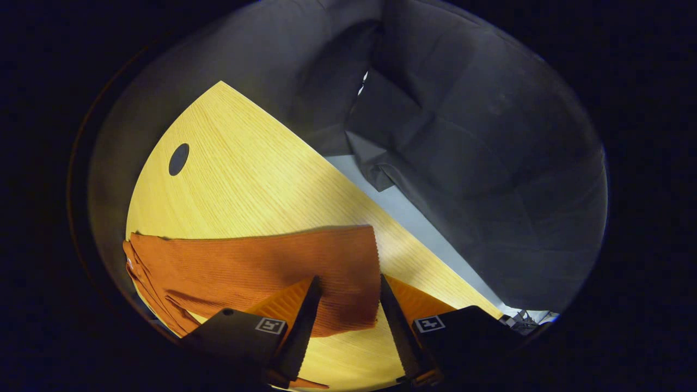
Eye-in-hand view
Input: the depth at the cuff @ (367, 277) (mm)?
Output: around 128 mm
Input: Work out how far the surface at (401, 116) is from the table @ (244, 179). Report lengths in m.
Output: around 0.450 m
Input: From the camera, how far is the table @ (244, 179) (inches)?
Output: around 5.9 in
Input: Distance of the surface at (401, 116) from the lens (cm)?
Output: around 43.0 cm
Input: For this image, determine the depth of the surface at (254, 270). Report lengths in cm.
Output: around 13.2 cm
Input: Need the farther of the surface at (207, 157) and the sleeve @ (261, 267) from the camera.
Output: the surface at (207, 157)
